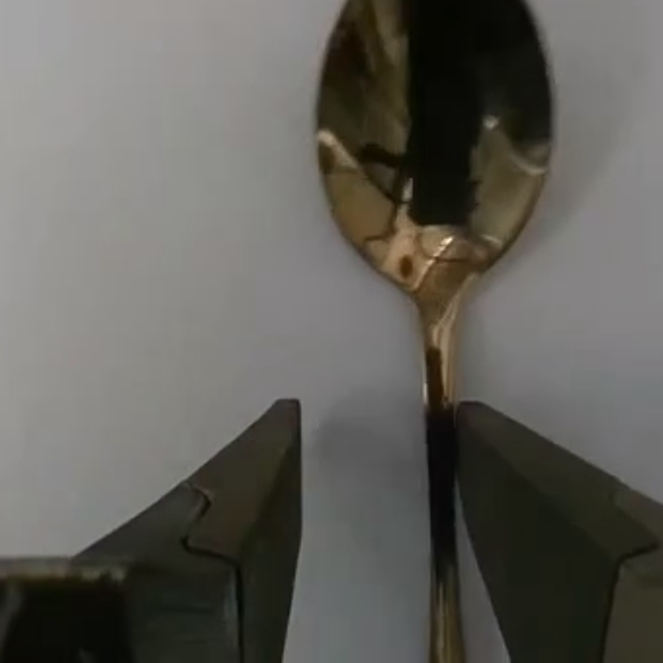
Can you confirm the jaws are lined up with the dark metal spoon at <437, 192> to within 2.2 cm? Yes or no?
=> no
